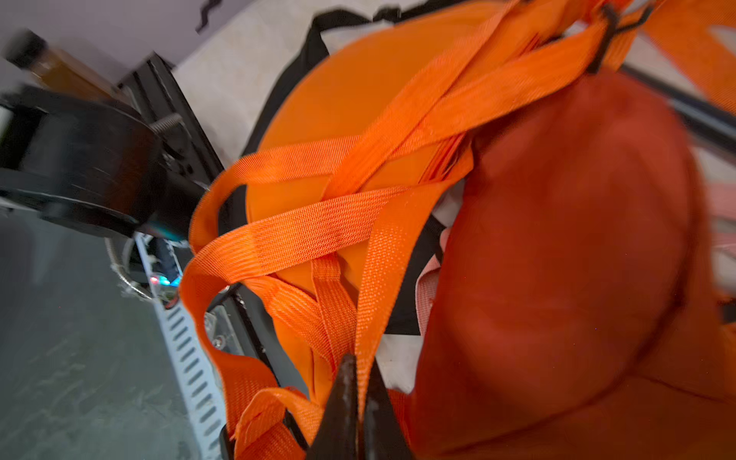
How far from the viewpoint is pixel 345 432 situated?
62 mm

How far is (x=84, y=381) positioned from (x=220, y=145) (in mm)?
282

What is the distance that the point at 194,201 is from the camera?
0.251 m

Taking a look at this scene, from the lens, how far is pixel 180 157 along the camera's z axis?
1.068 feet

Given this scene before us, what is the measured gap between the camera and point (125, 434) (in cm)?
24.5

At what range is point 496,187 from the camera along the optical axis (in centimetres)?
17.3

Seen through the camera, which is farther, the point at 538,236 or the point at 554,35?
the point at 554,35

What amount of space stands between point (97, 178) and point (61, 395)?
0.879 ft

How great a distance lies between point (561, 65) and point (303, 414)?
0.779 feet

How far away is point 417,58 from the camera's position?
7.81 inches

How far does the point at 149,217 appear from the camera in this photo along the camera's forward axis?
21.5cm

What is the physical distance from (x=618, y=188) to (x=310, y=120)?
215 millimetres

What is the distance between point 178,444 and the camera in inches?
9.06

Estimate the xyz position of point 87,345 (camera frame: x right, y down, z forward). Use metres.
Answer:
(-0.302, 0.130, 0.287)

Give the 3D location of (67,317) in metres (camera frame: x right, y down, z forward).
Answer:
(-0.346, 0.107, 0.305)

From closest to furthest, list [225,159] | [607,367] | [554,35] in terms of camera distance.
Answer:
[607,367]
[554,35]
[225,159]

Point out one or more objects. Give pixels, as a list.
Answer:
- orange strap (378,279)

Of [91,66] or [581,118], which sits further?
[91,66]
